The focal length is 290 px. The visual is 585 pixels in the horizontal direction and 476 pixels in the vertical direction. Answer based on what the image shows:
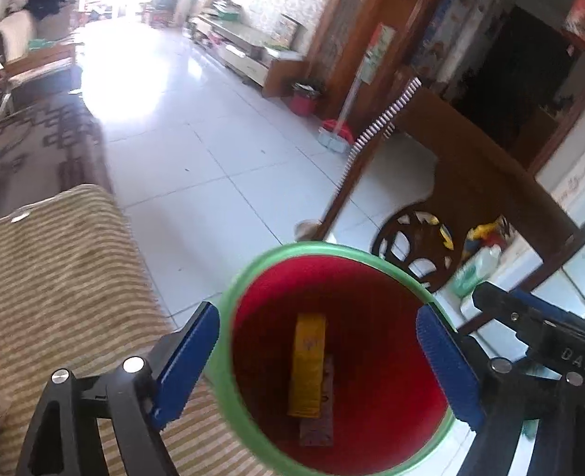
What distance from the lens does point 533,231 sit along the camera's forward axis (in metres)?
0.33

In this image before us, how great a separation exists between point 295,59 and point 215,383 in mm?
2539

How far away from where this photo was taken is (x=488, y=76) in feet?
7.88

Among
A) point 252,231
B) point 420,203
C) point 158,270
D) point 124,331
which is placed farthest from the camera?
point 252,231

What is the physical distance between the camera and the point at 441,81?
225.6cm

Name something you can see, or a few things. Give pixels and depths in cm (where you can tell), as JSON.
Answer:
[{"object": "brown-pink wrapper", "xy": [318, 424], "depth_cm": 33.4}, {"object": "striped cloth", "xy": [51, 272]}, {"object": "dark wooden chair", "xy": [468, 159], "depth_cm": 38.2}, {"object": "yellow packet", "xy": [307, 365]}]

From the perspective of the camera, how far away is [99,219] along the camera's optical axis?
29.2cm

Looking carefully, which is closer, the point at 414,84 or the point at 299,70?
the point at 414,84

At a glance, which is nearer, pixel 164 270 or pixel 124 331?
pixel 124 331

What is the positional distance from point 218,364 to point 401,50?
2.13 metres

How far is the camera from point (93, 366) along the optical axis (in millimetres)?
196

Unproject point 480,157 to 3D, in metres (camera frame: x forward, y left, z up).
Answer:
(0.367, -0.292, 0.126)

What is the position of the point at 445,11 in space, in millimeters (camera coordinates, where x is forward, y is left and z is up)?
(1383, -1069, 1659)

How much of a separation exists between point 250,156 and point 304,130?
0.61m

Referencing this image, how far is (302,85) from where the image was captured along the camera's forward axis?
2087mm

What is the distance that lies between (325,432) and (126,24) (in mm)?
5705

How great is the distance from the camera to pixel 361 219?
1572 millimetres

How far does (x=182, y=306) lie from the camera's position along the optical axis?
100.6 centimetres
